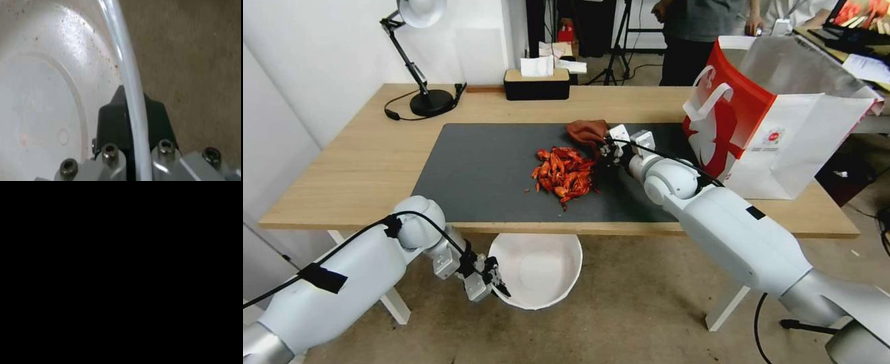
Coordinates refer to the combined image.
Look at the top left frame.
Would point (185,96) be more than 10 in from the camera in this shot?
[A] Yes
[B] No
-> A
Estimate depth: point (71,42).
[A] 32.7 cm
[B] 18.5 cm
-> B
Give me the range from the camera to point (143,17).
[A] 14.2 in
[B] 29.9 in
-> B
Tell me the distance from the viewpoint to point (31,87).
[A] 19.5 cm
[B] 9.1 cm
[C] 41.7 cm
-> A
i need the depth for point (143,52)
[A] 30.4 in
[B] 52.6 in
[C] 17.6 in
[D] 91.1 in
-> A
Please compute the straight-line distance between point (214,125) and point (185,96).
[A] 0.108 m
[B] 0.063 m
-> A
